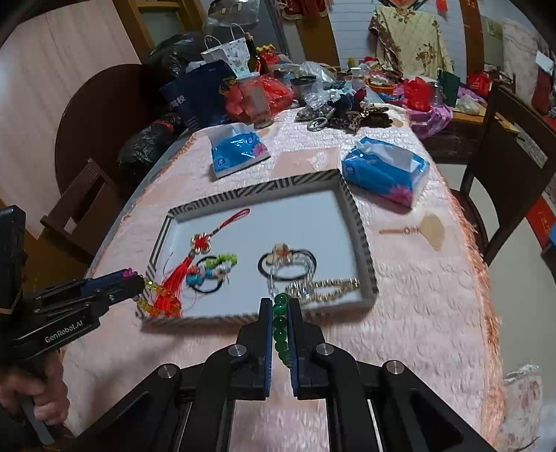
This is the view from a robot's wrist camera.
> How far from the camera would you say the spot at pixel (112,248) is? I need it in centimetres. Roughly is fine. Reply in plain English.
The spot at pixel (112,248) sits 46 cm from the camera.
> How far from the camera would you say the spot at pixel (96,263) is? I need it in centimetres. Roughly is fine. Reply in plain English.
The spot at pixel (96,263) sits 44 cm from the camera.
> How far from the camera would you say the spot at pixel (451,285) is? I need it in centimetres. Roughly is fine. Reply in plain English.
The spot at pixel (451,285) sits 22 cm from the camera.
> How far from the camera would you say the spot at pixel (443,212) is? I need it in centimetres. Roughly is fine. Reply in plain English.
The spot at pixel (443,212) sits 29 cm from the camera.
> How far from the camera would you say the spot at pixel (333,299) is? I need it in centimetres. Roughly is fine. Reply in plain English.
The spot at pixel (333,299) sits 25 cm from the camera.
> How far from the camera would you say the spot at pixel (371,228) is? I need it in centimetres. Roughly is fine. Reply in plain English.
The spot at pixel (371,228) sits 31 cm from the camera.
